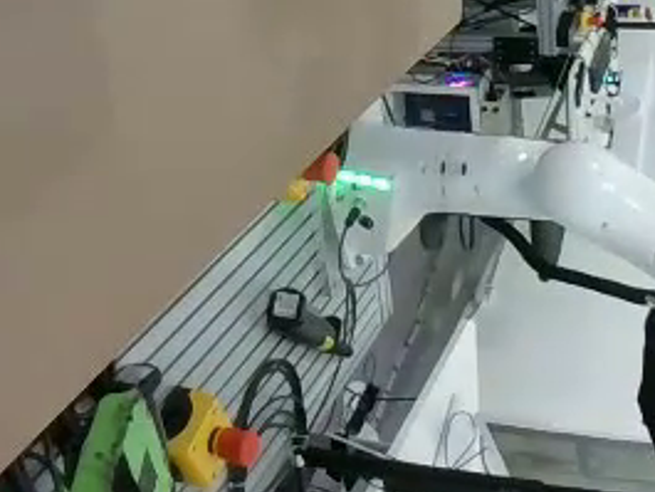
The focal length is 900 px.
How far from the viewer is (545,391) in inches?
160.05

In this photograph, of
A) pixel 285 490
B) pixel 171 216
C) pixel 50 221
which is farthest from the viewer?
pixel 285 490

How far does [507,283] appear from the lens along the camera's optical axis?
4.817 m

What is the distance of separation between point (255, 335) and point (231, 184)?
15.58 inches

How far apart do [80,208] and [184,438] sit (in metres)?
0.394

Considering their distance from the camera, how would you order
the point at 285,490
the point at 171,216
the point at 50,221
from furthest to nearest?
1. the point at 285,490
2. the point at 171,216
3. the point at 50,221

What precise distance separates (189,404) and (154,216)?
339 mm

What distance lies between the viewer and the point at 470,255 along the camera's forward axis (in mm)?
4631

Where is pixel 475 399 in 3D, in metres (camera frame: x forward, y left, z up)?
(1.675, -0.279, -0.294)

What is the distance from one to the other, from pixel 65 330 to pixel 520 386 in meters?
3.780

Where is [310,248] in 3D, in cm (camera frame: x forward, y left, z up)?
(121.3, 2.3, -0.4)

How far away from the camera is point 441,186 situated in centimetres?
117.8

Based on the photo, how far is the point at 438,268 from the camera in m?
4.383

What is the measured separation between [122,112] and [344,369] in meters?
0.841

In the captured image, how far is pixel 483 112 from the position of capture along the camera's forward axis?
3202mm

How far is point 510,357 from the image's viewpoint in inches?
170.37

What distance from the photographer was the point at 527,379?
4.173 m

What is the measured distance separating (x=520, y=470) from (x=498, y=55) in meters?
1.962

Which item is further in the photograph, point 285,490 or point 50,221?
point 285,490

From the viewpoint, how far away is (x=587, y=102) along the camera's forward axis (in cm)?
306.2

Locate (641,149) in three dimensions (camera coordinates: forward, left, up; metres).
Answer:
(3.111, -1.142, 0.336)
